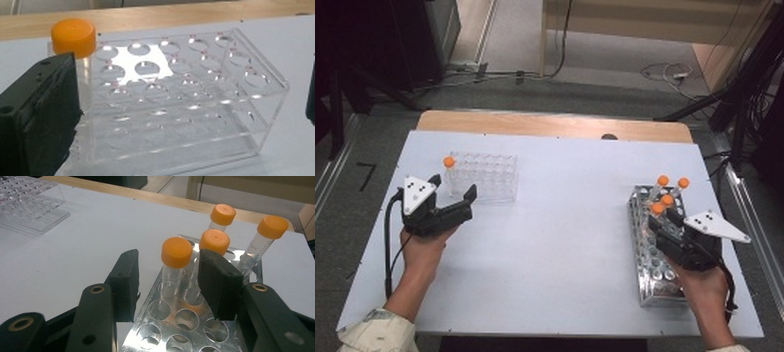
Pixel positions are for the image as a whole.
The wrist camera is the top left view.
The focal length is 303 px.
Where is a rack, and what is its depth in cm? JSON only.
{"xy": [173, 100], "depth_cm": 18.9}
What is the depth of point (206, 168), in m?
0.23
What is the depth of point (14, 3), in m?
1.85
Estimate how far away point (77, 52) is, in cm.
14.2
